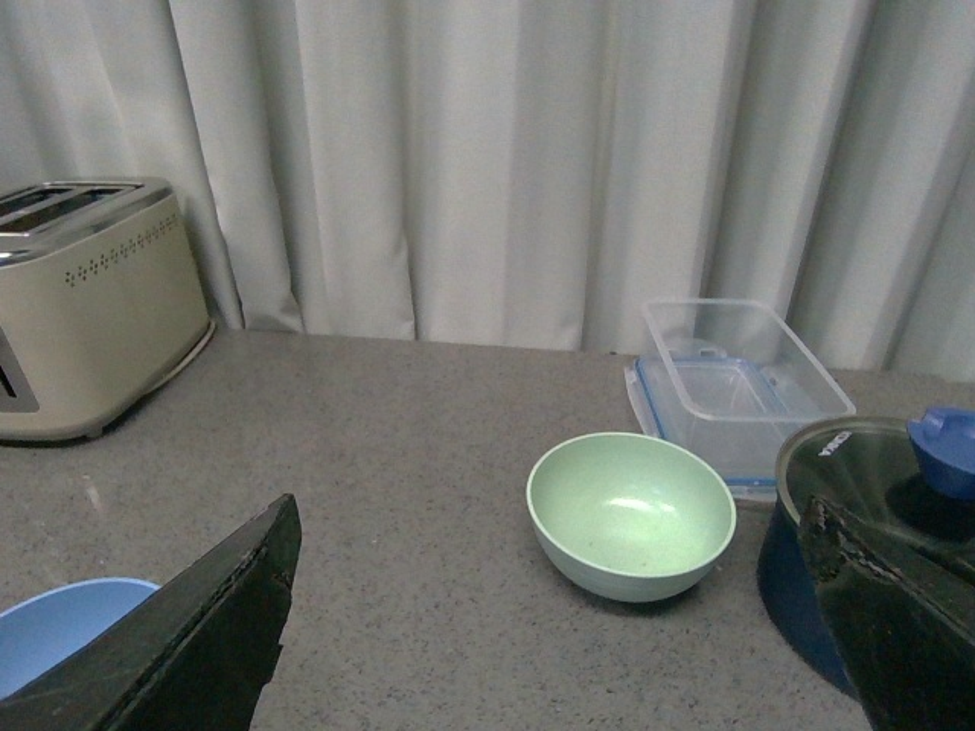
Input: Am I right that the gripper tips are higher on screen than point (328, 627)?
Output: yes
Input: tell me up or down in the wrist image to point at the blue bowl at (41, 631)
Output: down
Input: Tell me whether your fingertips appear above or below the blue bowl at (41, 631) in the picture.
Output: above
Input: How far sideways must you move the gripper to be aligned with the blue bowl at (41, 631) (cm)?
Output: left 24.7 cm
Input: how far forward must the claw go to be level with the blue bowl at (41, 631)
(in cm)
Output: 13.2 cm
